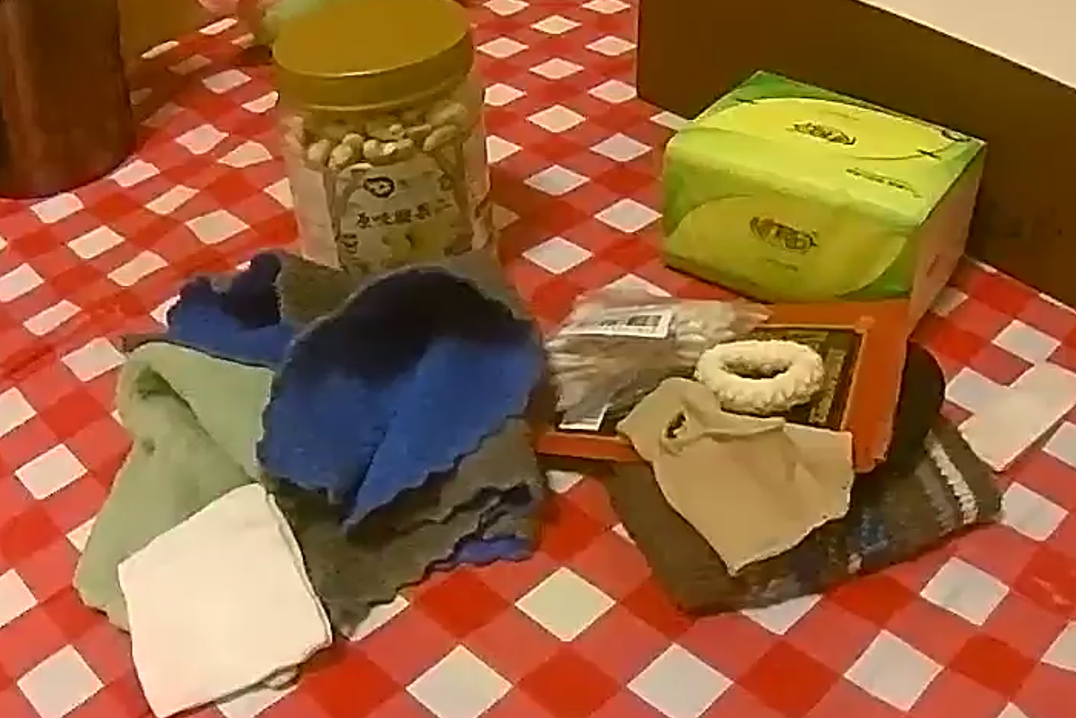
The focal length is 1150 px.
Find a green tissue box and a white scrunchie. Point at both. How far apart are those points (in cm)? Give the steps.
Green tissue box: at (815, 183), depth ≈ 50.1 cm
White scrunchie: at (764, 375), depth ≈ 47.1 cm
Gap in the image plane ≈ 9.4 cm
Depth gap = 50.1 - 47.1 = 3.0 cm
Straight-line distance = √(gap in the image plane² + depth gap²) = √(9.4² + 3.0²) = 9.9 cm
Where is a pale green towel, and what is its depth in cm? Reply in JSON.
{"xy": [162, 468], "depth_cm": 41.6}
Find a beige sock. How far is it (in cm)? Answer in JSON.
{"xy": [746, 468], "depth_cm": 42.2}
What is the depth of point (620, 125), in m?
0.688
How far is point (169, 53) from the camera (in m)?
0.743
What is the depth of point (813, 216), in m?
0.509
